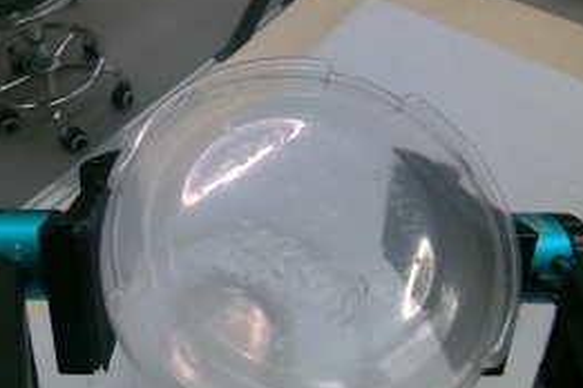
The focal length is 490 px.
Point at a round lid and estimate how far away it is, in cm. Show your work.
Location: (311, 282)
Opposite edges: (101, 253), (514, 253)
Span in pixels = 514 - 101 = 413 px
Actual span ≈ 7.1 cm
Distance = focal length · actual span / span in pixels = 490 · 7.1 / 413 = 8.4 cm
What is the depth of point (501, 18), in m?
0.556
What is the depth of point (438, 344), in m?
0.081
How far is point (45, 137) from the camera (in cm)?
131.0
